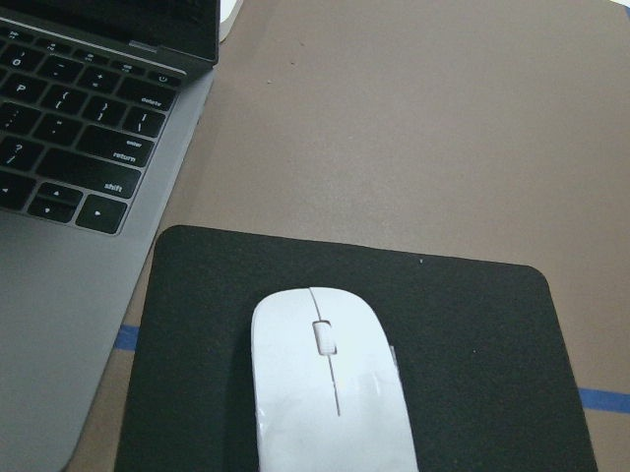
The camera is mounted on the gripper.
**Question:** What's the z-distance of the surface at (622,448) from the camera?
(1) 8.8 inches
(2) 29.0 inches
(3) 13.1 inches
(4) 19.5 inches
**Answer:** 1

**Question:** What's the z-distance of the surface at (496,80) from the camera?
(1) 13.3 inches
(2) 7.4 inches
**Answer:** 1

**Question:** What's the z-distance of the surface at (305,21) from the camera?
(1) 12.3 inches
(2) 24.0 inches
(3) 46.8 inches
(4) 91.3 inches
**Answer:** 1

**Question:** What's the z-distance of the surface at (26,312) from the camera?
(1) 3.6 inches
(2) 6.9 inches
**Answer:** 2

